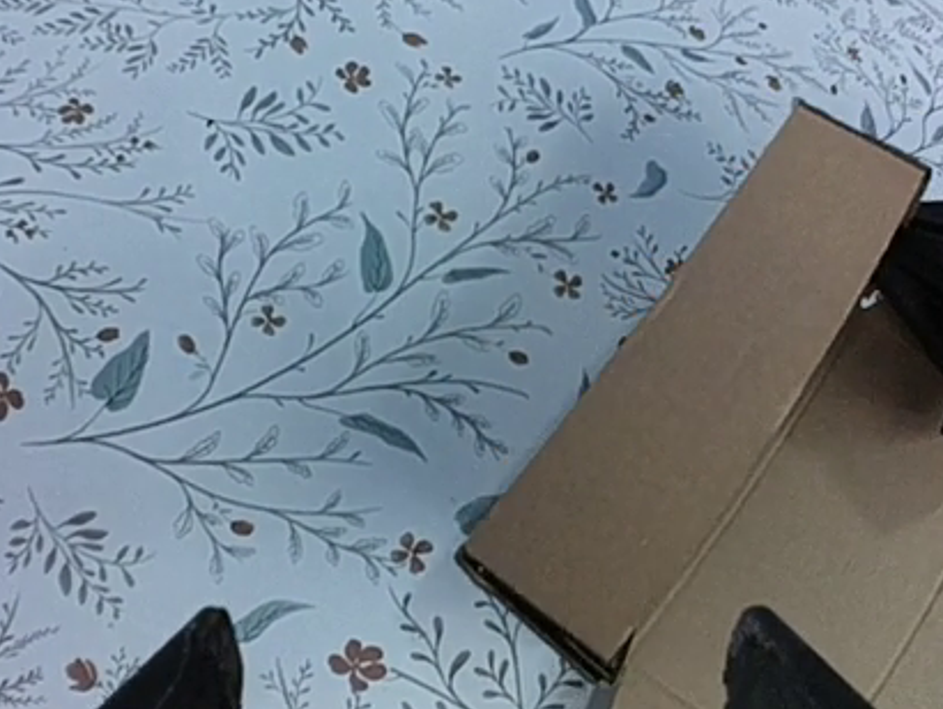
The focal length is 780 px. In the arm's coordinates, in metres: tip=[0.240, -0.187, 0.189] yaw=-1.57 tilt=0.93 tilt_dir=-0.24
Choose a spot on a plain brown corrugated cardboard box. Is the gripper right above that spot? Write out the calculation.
Plain brown corrugated cardboard box: pixel (757, 456)
Going straight down, the gripper lands at: (323, 622)
Offset right in the picture ≈ 0.093 m
Offset up in the picture ≈ 0.043 m
Picture right, in the arm's axes = (cos(yaw), sin(yaw)) = (cos(-1.57), sin(-1.57)) = (0.001, -1.000)
Picture up, in the arm's axes = (-sin(yaw), cos(yaw)) = (1.000, 0.001)
Move = offset right × picture right + offset up × picture up = 0.093 × (0.001, -1.000) + 0.043 × (1.000, 0.001) = (0.043, -0.093) m
New position = tip + move = (0.240, -0.187) + (0.043, -0.093) = (0.283, -0.280) m
Length of the move = √(0.043² + (-0.093)²) = 0.102 m
Lined up (within 0.02 m)? 0.102 ≥ 0.02, so no
